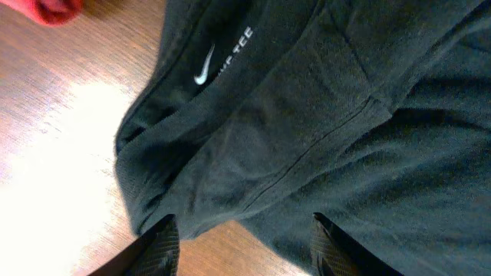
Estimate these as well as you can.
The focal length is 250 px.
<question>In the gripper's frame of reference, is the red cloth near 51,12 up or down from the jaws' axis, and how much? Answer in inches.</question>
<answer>up 2.9</answer>
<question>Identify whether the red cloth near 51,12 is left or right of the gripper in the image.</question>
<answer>left</answer>
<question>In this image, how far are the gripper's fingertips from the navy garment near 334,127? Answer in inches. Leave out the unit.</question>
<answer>2.1</answer>
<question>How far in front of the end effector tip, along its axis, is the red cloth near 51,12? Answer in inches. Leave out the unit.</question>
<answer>2.1</answer>
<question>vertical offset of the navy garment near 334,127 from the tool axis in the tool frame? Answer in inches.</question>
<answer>up 1.3</answer>
